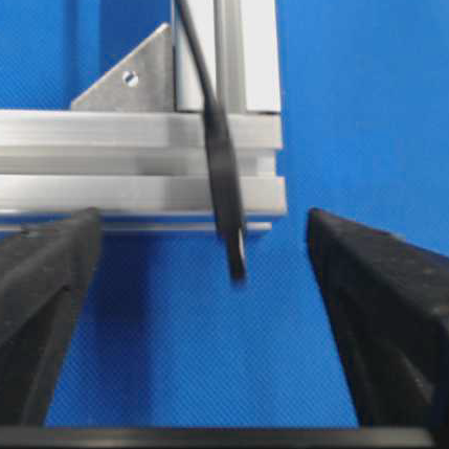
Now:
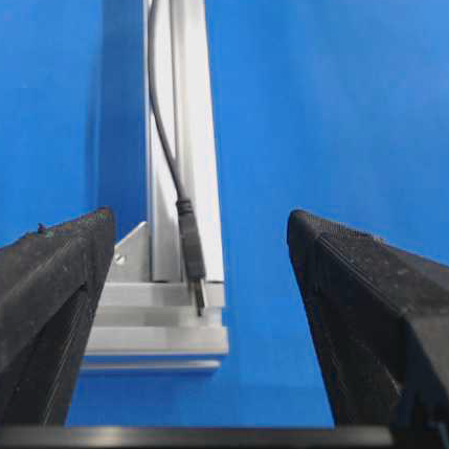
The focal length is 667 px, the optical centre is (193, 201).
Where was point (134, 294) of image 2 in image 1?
[152, 129]
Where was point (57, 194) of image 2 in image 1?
out of view
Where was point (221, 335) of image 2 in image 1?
[275, 190]
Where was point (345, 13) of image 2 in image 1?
out of view
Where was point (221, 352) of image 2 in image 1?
[274, 213]
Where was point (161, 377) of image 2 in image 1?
[190, 241]
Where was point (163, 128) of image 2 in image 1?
out of view
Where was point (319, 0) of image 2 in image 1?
out of view
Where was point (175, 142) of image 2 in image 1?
out of view
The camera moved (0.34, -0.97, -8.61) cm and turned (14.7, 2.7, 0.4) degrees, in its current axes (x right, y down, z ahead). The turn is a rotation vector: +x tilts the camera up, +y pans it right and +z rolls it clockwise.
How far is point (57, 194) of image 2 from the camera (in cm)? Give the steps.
In image 1: out of view, so can't triangulate
Estimated depth ≈ 32.3 cm
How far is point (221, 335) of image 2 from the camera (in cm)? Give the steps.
In image 1: (275, 190)
Lens distortion: small
Corrected for the turn = (275, 190) rotated by (-14.7, -2.7, -0.4) degrees = (246, 363)
Parallax in y = 363 - 335 = 28 px
Pixels from centre = 363 - 201 = 162 px
Depth = (focal length × move down - pixels from centre × move ahead) / parallax = (667 × (-0.97) - 162 × (-8.61)) / 28 = (-646.99 - (-1394.82)) / 28 = 747.83 / 28 = 26.7 cm
